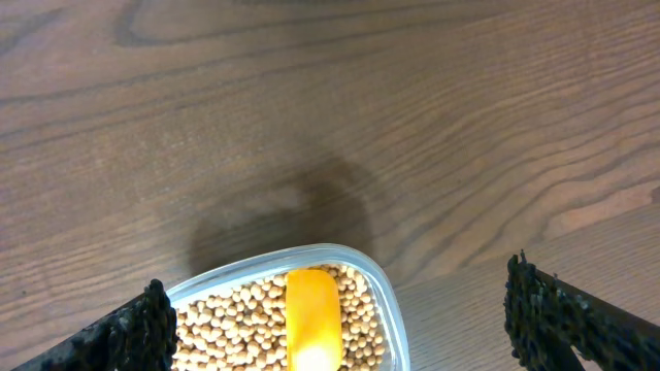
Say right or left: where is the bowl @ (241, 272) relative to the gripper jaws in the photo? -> left
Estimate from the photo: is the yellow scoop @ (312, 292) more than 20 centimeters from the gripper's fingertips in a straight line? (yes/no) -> no
